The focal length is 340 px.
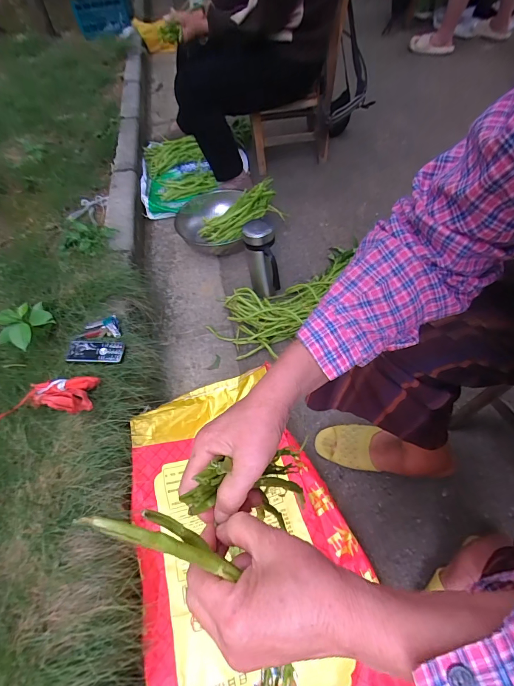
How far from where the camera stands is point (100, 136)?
1.659 metres

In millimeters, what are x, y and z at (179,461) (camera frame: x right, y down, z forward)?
(-169, 258, 737)

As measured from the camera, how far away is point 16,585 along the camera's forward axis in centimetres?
56.4

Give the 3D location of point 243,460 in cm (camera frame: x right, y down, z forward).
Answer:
(-1.1, 9.8, 28.2)

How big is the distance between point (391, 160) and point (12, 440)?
1578 mm

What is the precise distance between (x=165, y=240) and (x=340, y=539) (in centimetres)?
111.9

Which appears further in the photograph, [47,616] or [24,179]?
[24,179]

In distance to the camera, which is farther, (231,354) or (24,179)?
(24,179)

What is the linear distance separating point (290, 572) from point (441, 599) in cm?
9.5

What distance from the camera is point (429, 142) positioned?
1418 mm

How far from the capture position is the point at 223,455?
0.294 metres

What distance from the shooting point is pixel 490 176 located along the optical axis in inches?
9.41

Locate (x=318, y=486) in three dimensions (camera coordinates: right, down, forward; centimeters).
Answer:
(12.1, 28.1, 66.1)

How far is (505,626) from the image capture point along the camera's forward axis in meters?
0.187

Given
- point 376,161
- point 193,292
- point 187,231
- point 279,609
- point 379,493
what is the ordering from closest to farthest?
point 279,609
point 379,493
point 193,292
point 187,231
point 376,161

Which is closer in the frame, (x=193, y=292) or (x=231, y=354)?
(x=231, y=354)

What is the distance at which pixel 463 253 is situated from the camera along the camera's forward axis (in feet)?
0.955

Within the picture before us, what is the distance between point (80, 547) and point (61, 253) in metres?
0.874

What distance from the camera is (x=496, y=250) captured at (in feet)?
0.941

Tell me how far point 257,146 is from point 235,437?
1.351 m

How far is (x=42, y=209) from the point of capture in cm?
138.8

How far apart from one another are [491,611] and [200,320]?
90.8 cm

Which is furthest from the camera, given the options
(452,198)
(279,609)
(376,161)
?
(376,161)
